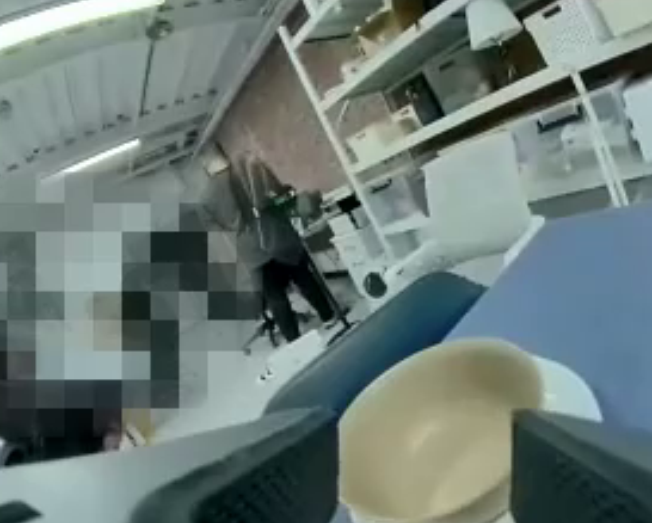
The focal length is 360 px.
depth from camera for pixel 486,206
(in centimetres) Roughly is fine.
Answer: about 118 centimetres
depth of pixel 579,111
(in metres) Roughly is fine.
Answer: about 0.88 metres
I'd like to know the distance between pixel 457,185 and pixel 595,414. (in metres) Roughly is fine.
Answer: about 1.23 metres
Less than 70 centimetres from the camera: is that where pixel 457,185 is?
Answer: no
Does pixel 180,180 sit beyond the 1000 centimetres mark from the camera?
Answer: no
